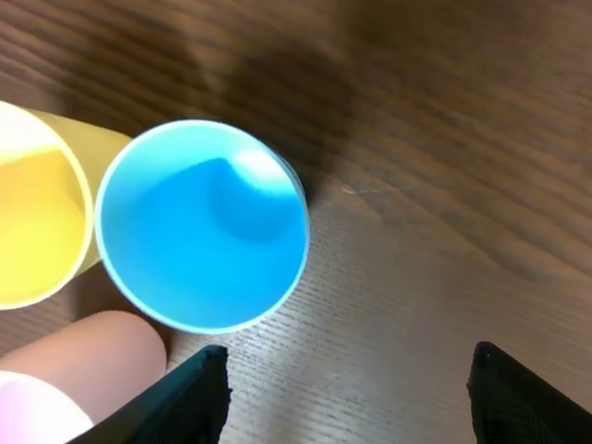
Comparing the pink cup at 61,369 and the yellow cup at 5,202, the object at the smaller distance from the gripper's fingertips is the pink cup.
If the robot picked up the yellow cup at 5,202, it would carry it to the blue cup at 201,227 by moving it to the right in the frame.
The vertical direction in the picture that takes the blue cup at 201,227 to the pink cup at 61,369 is down.
